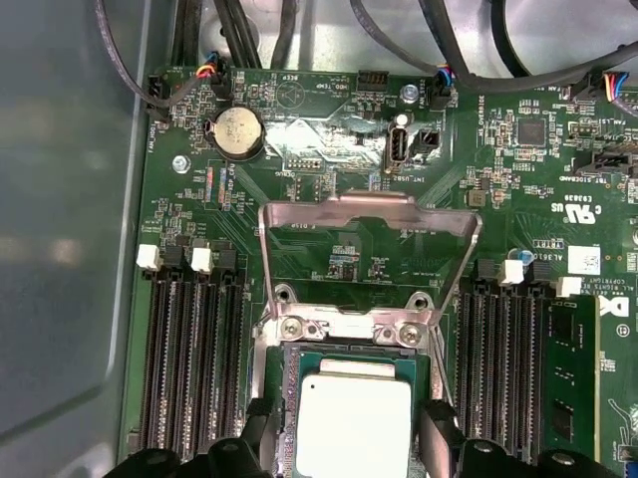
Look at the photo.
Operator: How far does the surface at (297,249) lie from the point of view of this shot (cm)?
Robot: It's 16.2 cm away.
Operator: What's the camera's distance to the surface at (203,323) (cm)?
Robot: 15.7 cm.
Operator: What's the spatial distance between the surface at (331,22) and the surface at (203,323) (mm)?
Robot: It comes to 148 mm.
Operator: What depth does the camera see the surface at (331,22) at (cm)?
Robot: Looks like 18.4 cm.
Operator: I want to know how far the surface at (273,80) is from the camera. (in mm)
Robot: Approximately 168 mm.
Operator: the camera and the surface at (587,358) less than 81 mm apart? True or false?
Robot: False.
